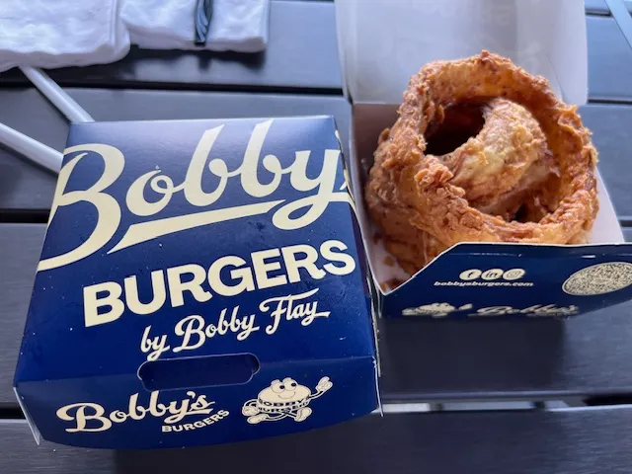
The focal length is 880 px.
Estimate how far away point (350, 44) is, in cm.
40.8
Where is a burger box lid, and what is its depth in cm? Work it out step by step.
Position in the image: (197, 288)
Edge pixels: (20, 398), (349, 194)
Span in the image = sqrt((349 - 20)^2 + (398 - 194)^2) = 387 px
Real span: about 12.8 cm
Depth = focal length * real span / span in the image = 880 * 12.8 / 387 = 29.1 cm
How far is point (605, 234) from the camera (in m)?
0.364
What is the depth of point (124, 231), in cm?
30.0
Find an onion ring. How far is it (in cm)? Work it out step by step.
Position in the image: (433, 176)
Edge pixels: (375, 162), (594, 158)
Span in the image = sqrt((594 - 375)^2 + (162 - 158)^2) = 219 px
Real span: about 8.5 cm
Depth = focal length * real span / span in the image = 880 * 8.5 / 219 = 34.2 cm
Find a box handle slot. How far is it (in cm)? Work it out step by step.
Position in the image: (198, 371)
Edge pixels: (138, 376), (259, 365)
Span in the image = sqrt((259 - 138)^2 + (376 - 365)^2) = 121 px
Real span: about 3.8 cm
Depth = focal length * real span / span in the image = 880 * 3.8 / 121 = 27.6 cm
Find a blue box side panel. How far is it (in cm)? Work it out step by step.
Position in the image: (204, 414)
Edge pixels: (33, 417), (376, 393)
Span in the image = sqrt((376 - 33)^2 + (417 - 393)^2) = 344 px
Real span: about 11.2 cm
Depth = focal length * real span / span in the image = 880 * 11.2 / 344 = 28.7 cm
